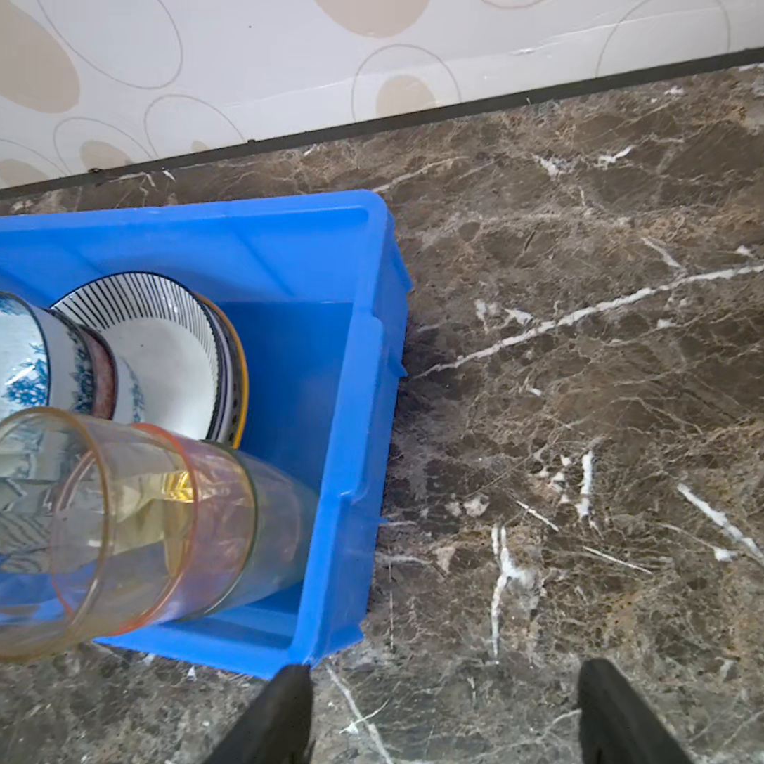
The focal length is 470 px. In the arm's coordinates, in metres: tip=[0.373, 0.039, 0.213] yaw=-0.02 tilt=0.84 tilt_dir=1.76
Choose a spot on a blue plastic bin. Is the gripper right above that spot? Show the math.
Blue plastic bin: at (298, 265)
Going straight down, the gripper lands at: (515, 629)
Offset right in the image: about -0.133 m
Offset up in the image: about 0.221 m
Image right, in the arm's axes = (cos(yaw), sin(yaw)) = (cos(-0.02), sin(-0.02)) = (1.000, -0.020)
Image up, in the arm's axes = (-sin(yaw), cos(yaw)) = (0.020, 1.000)
Move = offset right * image right + offset up * image up = -0.133 * (1.000, -0.020) + 0.221 * (0.020, 1.000) = (-0.129, 0.224) m
Goal = tip + move = (0.373, 0.039) + (-0.129, 0.224) = (0.244, 0.263) m
Distance to move = sqrt((-0.129)^2 + 0.224^2) = 0.258 m
Lined up (within 0.02 m)? 0.258 >= 0.02, so no
